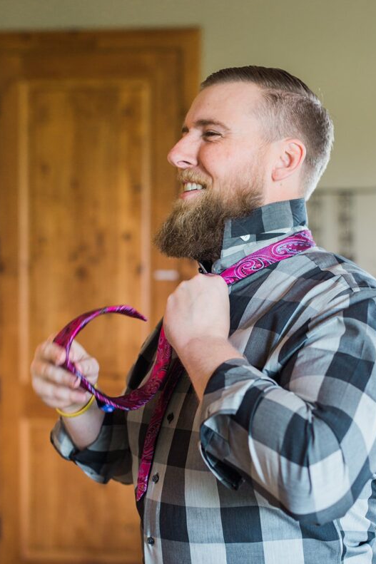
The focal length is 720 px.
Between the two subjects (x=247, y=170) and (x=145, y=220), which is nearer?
(x=247, y=170)

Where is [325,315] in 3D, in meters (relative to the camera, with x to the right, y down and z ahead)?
(0.19, 0.05, 0.98)

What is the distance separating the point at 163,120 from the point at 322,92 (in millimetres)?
749

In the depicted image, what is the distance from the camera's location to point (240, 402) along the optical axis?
868 millimetres

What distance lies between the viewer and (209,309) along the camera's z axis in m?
1.02

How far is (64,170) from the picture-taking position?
3.41 metres

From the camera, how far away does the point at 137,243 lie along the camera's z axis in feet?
11.0

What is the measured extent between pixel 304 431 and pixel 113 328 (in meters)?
2.56

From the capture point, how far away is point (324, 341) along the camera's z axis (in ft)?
3.06

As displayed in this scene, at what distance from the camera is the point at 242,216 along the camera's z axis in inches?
47.6

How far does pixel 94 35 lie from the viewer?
340cm

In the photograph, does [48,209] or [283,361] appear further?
[48,209]

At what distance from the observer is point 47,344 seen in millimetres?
1122

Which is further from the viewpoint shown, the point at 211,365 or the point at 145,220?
the point at 145,220

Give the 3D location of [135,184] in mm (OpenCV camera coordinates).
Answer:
(-246, -455, 3365)

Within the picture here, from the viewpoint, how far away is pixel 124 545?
132 inches

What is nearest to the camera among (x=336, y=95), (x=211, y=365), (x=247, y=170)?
(x=211, y=365)

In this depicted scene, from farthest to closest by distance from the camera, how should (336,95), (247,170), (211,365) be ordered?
(336,95)
(247,170)
(211,365)

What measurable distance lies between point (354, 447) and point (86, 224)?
105 inches

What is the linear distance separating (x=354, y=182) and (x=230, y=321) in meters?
2.35

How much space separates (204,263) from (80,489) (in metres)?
2.37

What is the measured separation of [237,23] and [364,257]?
1.23m

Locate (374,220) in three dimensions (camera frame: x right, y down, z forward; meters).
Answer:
(0.86, -0.28, 3.31)
